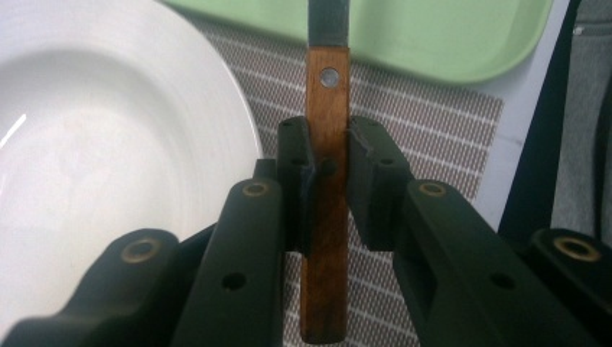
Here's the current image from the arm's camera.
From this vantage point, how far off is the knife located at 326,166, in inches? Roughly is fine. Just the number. 4
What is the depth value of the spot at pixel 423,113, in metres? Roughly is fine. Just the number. 0.15
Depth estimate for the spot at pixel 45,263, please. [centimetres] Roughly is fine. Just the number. 15
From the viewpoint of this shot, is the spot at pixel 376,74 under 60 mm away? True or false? False.
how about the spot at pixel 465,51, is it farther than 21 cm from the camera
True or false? False.
